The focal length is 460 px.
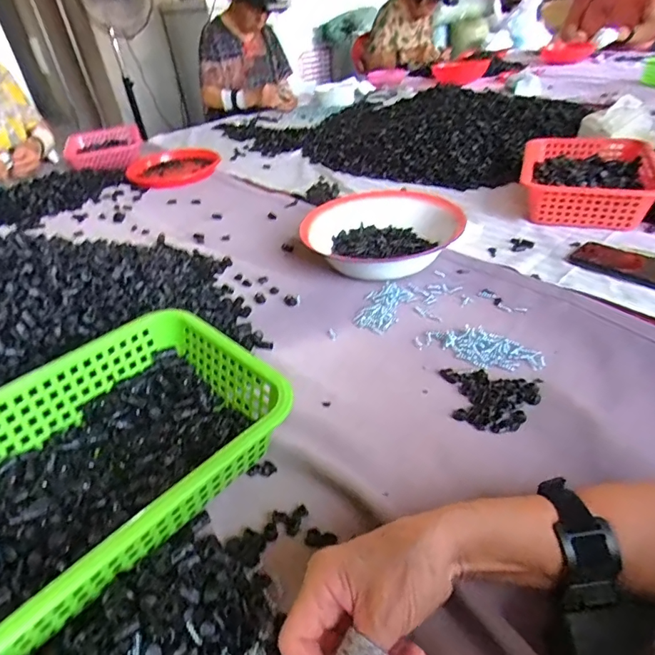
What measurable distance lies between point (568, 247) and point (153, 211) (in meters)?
0.934

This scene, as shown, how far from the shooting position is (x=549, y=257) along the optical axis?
2.553 ft

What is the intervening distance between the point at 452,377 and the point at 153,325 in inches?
13.54

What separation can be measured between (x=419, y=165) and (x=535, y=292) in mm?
582

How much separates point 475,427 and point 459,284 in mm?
288

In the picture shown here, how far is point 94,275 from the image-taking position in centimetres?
58.0

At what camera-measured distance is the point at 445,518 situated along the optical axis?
0.960ft

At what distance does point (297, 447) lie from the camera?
17.48 inches

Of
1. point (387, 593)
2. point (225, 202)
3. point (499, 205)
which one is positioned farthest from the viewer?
point (225, 202)

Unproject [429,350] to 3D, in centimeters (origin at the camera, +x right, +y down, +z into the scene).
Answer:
(13.0, 2.9, 57.8)

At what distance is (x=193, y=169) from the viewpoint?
1427mm

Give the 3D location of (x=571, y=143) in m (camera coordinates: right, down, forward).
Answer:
(0.592, -0.447, 1.104)

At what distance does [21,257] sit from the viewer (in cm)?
56.8

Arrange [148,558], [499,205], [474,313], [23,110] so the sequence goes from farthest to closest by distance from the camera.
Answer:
[23,110], [499,205], [474,313], [148,558]

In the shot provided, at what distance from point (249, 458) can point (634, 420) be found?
1.309ft

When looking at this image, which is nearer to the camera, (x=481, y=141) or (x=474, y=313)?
(x=474, y=313)

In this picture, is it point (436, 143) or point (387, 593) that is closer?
point (387, 593)

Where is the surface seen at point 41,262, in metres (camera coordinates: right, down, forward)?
(-0.356, -0.081, 0.568)

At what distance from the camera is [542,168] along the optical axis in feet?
3.299

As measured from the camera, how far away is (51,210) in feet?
3.919

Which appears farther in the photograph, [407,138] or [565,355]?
[407,138]

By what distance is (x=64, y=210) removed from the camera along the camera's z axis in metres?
1.211

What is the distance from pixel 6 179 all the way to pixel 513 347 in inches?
59.02
